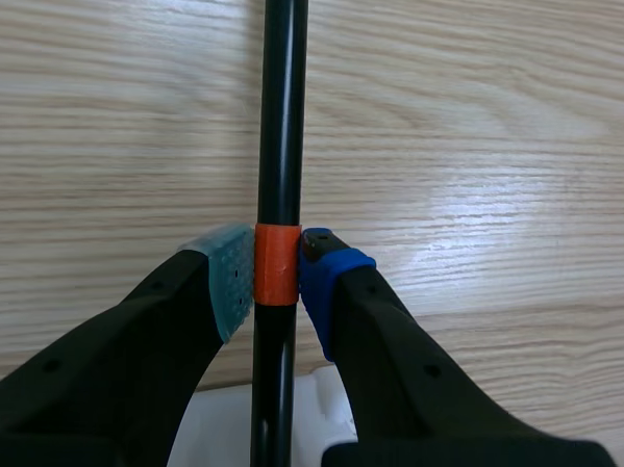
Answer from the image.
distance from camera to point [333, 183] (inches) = 6
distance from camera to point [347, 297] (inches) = 3
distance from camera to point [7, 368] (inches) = 5
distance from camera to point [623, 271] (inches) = 8
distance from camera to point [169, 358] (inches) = 3
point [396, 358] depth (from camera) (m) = 0.06
